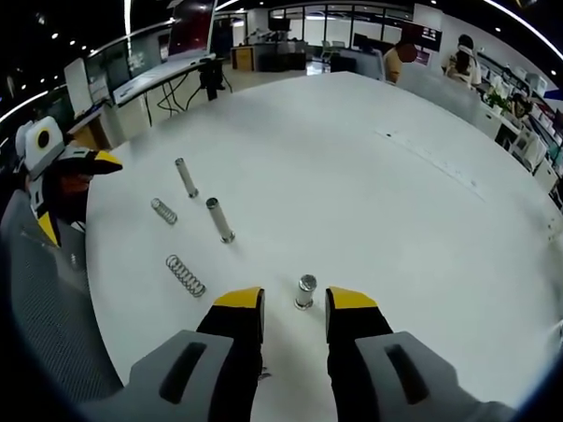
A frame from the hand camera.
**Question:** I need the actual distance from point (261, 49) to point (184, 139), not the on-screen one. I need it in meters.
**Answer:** 4.640

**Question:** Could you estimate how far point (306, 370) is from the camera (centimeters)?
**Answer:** 12.1

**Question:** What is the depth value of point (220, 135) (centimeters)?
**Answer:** 36.4

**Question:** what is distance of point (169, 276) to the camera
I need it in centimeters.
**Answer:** 17.8

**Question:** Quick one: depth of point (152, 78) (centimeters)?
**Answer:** 30.7

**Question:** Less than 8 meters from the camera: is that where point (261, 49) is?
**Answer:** Yes.

